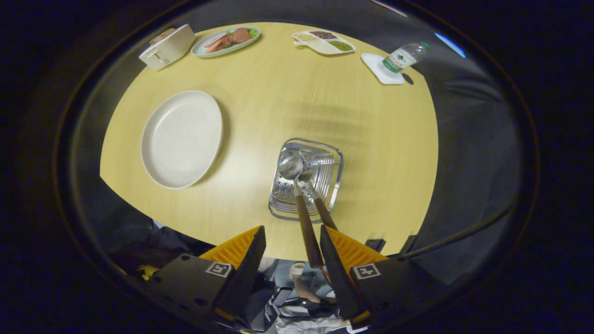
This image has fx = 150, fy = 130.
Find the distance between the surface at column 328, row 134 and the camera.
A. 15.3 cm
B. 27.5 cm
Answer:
B
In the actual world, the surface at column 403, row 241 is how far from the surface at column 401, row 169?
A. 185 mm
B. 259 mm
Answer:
B
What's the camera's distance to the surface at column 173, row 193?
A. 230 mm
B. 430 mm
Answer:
A
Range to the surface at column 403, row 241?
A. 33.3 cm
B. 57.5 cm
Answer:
A
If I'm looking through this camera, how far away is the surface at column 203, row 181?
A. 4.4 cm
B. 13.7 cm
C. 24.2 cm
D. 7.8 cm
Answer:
C
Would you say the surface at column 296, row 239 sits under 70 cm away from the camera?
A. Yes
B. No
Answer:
A
